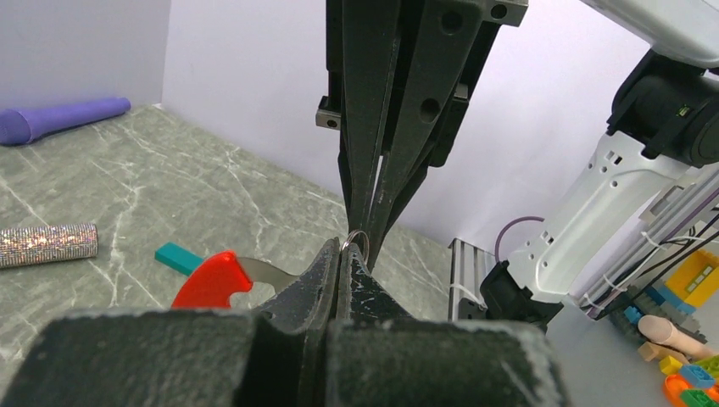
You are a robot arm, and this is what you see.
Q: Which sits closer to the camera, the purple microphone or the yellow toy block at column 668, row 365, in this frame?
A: purple microphone
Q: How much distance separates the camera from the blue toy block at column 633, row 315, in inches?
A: 28.4
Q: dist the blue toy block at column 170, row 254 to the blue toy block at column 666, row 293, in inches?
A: 36.9
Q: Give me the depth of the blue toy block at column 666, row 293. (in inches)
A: 29.8
